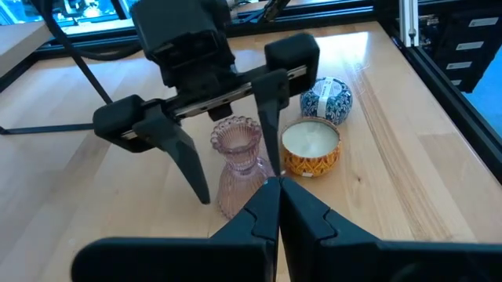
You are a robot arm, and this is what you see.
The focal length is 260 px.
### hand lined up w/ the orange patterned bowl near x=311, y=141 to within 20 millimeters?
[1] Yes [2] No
[2] No

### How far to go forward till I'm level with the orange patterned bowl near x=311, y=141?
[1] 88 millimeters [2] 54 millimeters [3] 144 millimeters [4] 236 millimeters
[3] 144 millimeters

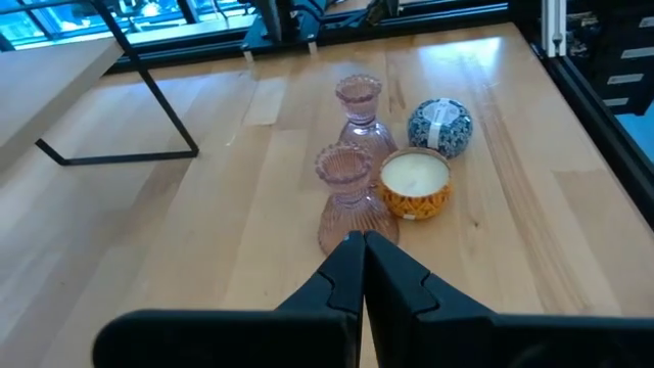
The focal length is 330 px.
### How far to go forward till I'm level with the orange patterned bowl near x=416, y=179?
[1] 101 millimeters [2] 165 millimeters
[2] 165 millimeters

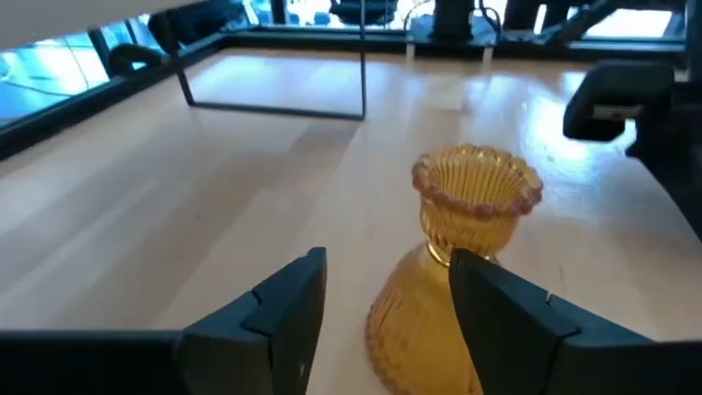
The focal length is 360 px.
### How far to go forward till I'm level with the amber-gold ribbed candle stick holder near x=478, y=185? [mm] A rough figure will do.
13 millimeters

